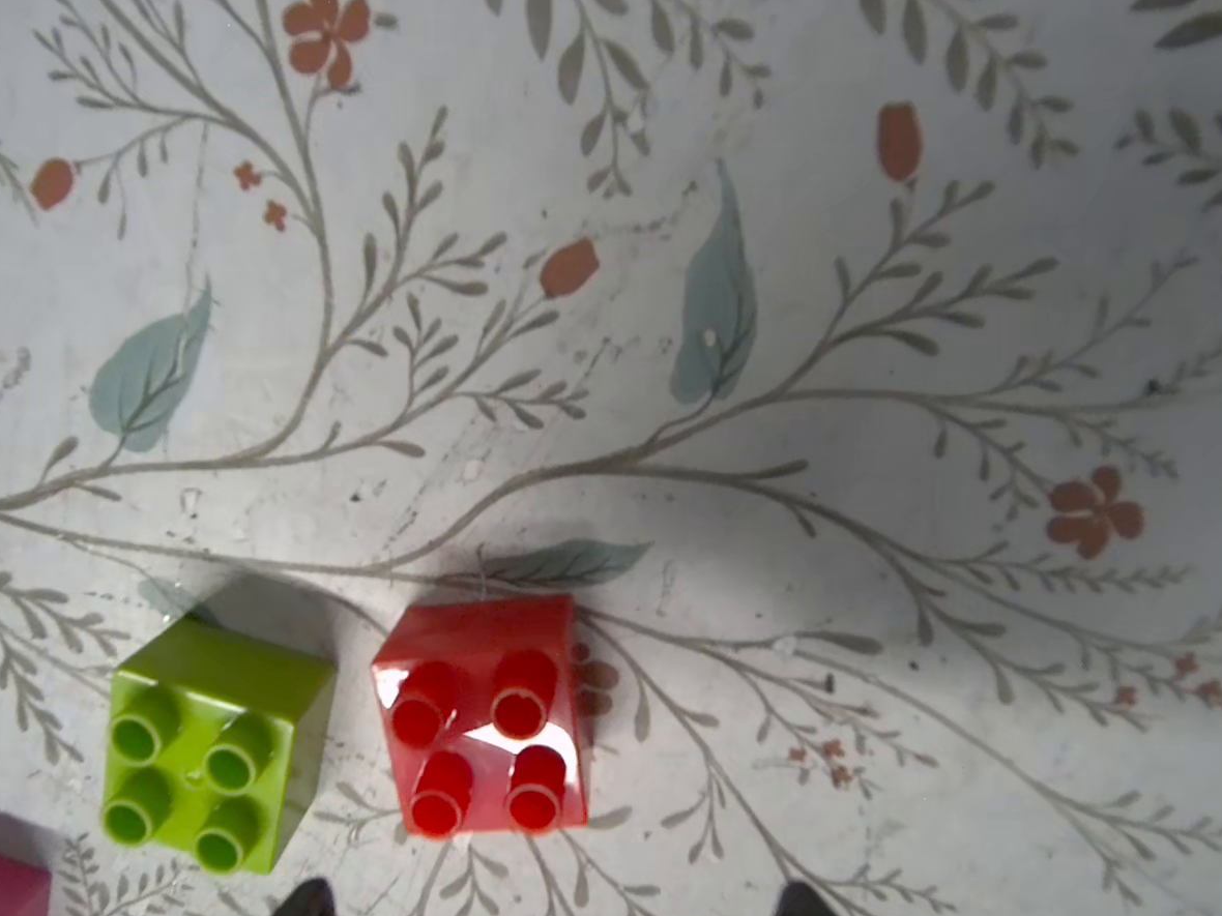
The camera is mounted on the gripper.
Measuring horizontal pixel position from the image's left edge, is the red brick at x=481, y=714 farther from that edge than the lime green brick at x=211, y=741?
Yes.
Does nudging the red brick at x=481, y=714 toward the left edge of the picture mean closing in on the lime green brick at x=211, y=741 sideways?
Yes.
